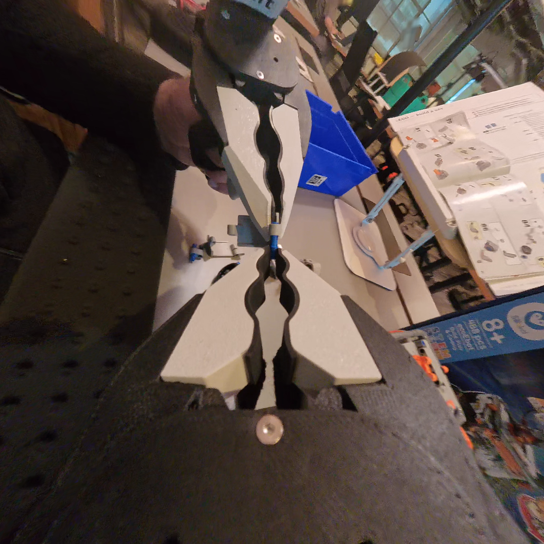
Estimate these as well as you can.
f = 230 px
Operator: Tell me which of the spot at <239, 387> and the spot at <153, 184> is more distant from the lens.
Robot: the spot at <153, 184>
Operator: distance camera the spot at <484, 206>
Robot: 35.7 cm
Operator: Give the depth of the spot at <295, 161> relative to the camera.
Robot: 16.5 cm
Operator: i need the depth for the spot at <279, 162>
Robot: 15.8 cm
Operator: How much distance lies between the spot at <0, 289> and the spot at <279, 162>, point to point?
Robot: 23.0 cm
